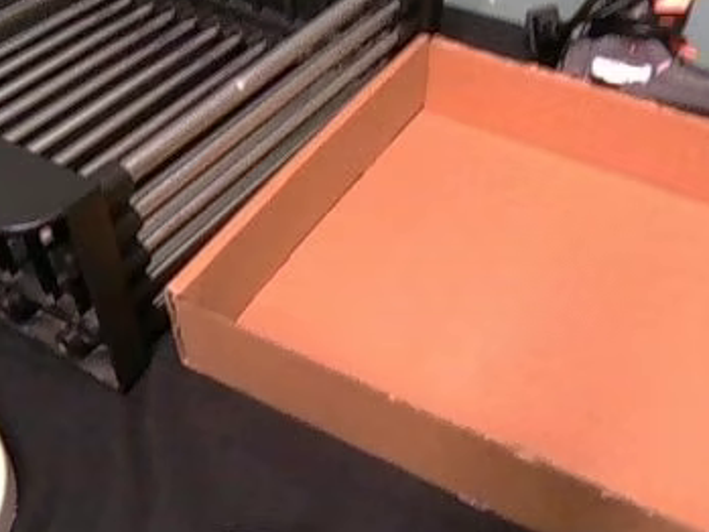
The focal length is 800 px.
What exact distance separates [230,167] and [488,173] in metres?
0.134

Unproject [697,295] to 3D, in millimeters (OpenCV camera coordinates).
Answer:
(142, 12, 324)

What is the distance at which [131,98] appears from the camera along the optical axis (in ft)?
1.355

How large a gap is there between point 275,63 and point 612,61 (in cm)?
19.2

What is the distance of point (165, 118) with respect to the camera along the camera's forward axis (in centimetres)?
38.7

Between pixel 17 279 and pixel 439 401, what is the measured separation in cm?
16.2

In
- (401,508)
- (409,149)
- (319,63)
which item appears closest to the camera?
(401,508)

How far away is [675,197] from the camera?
370 millimetres

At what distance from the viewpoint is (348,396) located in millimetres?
253

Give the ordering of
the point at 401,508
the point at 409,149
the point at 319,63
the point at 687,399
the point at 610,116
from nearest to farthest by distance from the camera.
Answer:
1. the point at 401,508
2. the point at 687,399
3. the point at 319,63
4. the point at 610,116
5. the point at 409,149

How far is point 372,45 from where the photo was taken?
37.4cm

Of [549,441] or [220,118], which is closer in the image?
[549,441]

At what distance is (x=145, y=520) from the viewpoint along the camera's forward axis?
251 millimetres

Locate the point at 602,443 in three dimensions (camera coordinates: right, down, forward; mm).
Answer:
(86, 62, 272)

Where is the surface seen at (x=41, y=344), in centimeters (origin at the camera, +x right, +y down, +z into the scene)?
(-11.8, 3.0, 30.3)

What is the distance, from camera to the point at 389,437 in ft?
0.840

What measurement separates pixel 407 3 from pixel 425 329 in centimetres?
16.2

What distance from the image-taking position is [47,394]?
287 mm

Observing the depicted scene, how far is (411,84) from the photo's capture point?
39.3cm

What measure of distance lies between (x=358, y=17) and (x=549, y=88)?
9.5 cm

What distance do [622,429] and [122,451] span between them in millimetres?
173

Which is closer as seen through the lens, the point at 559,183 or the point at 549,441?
the point at 549,441

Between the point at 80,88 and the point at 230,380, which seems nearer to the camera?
the point at 230,380
